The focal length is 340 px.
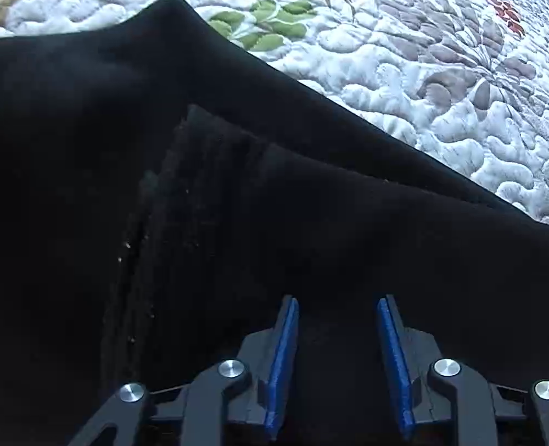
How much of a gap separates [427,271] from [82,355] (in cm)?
14.6

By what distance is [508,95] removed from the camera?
0.19 metres

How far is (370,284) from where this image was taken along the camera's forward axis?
131 mm

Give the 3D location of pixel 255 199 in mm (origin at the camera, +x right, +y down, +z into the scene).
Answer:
(-7, -9, 128)

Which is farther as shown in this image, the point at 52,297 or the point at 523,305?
the point at 523,305

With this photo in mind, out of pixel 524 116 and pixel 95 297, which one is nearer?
pixel 95 297

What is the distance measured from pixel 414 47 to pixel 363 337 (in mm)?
181

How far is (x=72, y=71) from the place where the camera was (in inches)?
4.75

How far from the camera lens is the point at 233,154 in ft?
0.43

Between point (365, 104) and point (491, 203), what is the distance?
8.7 cm

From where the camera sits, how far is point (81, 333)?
0.11 meters

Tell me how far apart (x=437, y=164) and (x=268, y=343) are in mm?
117

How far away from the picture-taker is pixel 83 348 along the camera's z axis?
10.8cm

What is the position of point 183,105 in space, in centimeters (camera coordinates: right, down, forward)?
(-4.2, -5.1, 14.1)

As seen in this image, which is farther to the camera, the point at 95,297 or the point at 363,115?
the point at 363,115

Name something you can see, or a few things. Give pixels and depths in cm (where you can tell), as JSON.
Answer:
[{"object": "ribbed band", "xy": [157, 240]}, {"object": "black pants", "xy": [63, 174], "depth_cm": 11.5}, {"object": "bed", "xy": [393, 26], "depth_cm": 18.8}]

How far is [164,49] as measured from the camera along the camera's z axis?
0.14 m

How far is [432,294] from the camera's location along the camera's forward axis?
0.13 metres
